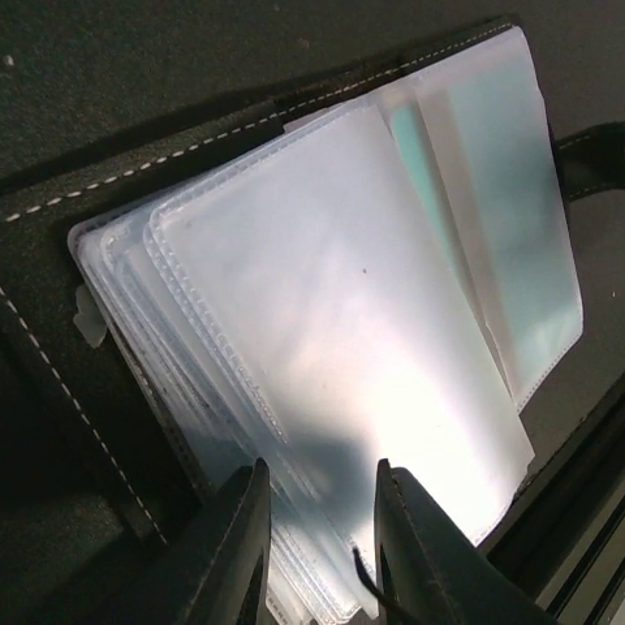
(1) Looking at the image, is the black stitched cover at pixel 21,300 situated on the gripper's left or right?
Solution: left
